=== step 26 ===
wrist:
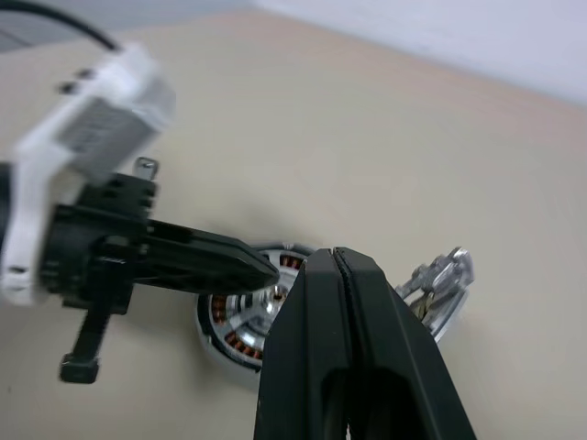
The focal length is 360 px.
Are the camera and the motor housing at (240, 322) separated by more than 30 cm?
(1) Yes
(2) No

2

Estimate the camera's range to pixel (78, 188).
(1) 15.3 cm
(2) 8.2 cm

1

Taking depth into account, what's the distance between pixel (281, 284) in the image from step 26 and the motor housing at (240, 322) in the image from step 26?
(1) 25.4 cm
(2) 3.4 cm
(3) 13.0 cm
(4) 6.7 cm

2

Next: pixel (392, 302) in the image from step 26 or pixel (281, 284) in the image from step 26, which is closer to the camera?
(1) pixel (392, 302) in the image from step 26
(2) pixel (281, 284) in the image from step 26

1

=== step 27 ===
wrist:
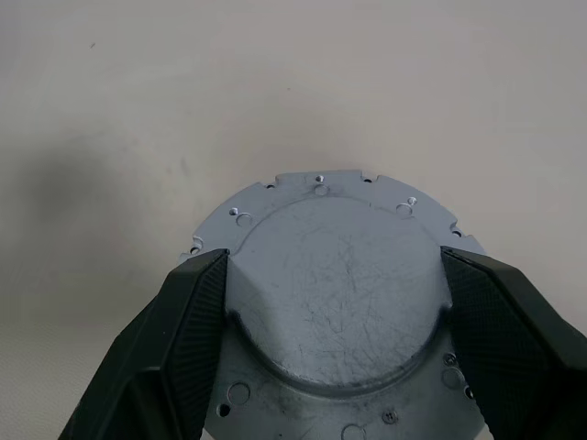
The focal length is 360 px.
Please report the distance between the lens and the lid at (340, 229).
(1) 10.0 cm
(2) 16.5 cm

1

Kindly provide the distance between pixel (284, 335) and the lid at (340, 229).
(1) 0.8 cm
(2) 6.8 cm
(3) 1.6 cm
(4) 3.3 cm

4

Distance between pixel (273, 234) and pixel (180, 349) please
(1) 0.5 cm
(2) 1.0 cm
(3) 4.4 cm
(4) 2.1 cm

3

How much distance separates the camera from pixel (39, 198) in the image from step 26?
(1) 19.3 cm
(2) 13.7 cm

2

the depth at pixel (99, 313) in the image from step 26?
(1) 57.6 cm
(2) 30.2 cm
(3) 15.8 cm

3

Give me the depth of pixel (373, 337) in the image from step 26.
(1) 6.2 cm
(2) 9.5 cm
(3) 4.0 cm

1

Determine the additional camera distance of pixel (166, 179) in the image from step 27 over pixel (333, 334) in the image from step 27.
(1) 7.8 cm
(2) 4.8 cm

1

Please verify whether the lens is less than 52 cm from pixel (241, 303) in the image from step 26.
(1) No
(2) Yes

2

